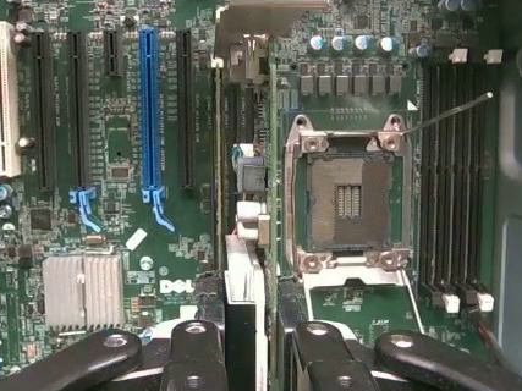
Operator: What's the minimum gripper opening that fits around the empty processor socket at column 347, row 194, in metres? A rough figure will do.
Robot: Just about 0.05 metres.
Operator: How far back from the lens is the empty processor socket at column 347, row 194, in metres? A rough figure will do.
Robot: That's 0.29 metres.
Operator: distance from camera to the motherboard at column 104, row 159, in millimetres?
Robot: Roughly 281 millimetres.
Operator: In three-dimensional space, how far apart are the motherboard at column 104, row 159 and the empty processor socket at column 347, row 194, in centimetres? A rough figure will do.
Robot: 14 centimetres
